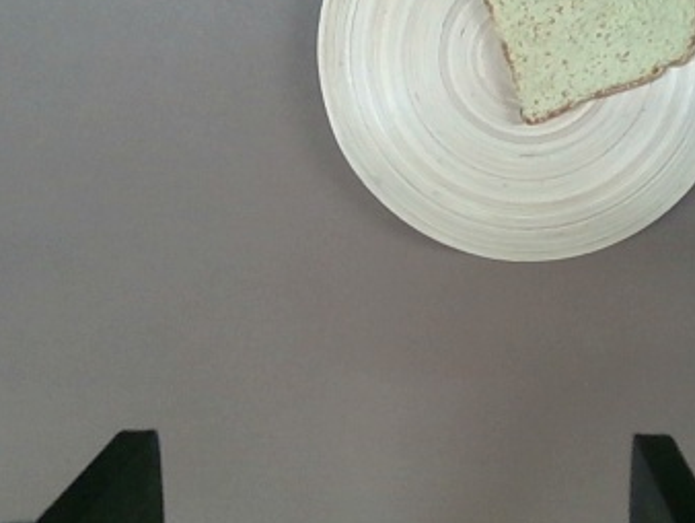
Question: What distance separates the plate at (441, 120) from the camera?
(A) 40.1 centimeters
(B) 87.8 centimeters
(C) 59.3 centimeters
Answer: C

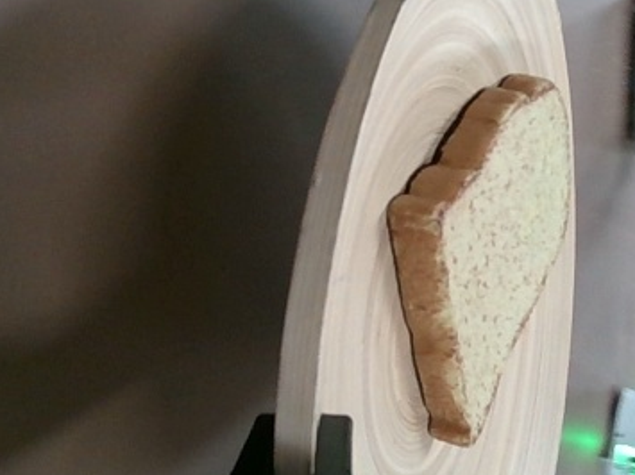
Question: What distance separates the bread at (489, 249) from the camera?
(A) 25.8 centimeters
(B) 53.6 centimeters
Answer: A

